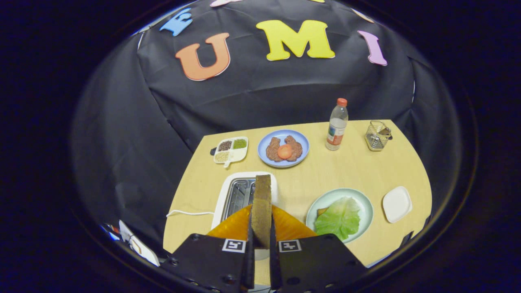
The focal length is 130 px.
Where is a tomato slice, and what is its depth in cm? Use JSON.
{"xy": [285, 149], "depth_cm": 51.0}
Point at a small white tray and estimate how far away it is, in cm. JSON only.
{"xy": [236, 154], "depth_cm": 55.6}
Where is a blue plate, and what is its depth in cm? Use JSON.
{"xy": [281, 133], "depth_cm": 59.9}
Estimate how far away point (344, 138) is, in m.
0.525
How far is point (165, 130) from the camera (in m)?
0.665
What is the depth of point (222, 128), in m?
0.817
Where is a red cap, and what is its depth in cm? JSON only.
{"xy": [340, 102], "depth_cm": 33.4}
